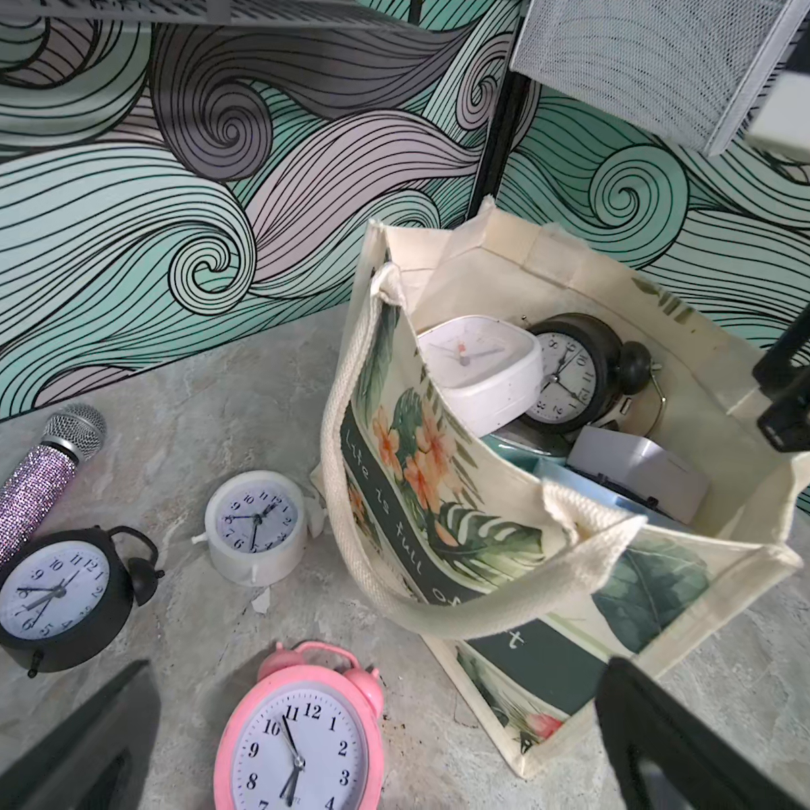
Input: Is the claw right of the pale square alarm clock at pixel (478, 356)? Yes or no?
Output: no
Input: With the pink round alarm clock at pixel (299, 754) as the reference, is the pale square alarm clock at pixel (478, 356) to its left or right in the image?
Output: right
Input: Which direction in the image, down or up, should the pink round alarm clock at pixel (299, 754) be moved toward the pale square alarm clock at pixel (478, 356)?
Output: up
